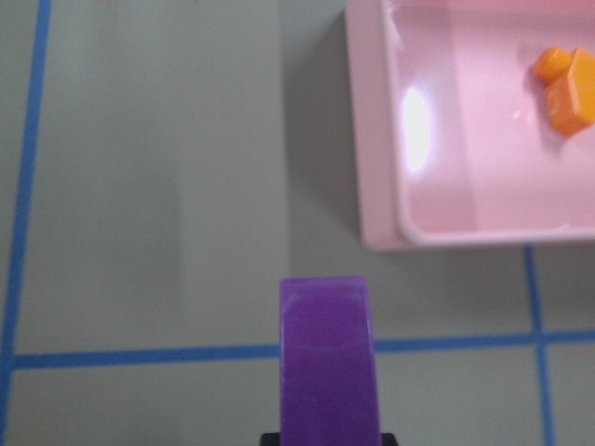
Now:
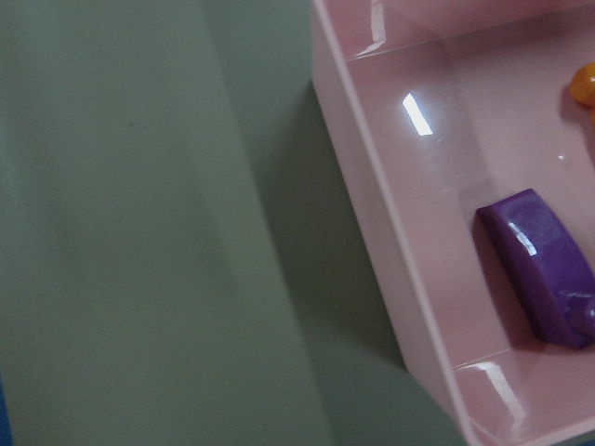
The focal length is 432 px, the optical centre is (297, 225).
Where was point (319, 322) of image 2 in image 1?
[310, 184]
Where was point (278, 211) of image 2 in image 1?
[296, 94]
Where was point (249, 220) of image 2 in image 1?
[272, 95]
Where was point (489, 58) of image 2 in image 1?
[476, 32]
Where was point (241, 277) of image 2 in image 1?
[256, 134]
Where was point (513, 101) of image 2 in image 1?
[488, 66]
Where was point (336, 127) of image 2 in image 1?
[358, 32]
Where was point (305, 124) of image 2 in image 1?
[330, 39]
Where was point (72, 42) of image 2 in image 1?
out of view
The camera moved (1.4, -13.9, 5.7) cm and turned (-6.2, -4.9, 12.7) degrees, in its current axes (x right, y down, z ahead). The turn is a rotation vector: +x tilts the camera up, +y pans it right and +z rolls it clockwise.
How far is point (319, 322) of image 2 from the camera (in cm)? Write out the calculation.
Match in image 1: (310, 184)
Lens distortion: small
Corrected for the turn = (310, 184) rotated by (6.2, 4.9, -12.7) degrees = (333, 130)
Shift in y = 130 - 322 = -192 px
Pixels from centre = 130 - 225 = -95 px
Depth = (focal length * move down - pixels from centre * move ahead) / shift = (432 * (-13.9) - (-95) * 5.7) / (-192) = (-6004.8 - (-541.5)) / (-192) = -5463.3 / (-192) = 28.5 cm
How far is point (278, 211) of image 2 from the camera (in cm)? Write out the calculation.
Match in image 1: (296, 94)
Lens distortion: small
Corrected for the turn = (296, 94) rotated by (6.2, 4.9, -12.7) degrees = (298, 41)
Shift in y = 41 - 211 = -170 px
Pixels from centre = 41 - 225 = -184 px
Depth = (focal length * move down - pixels from centre * move ahead) / shift = (432 * (-13.9) - (-184) * 5.7) / (-170) = (-6004.8 - (-1048.8)) / (-170) = -4956 / (-170) = 29.2 cm
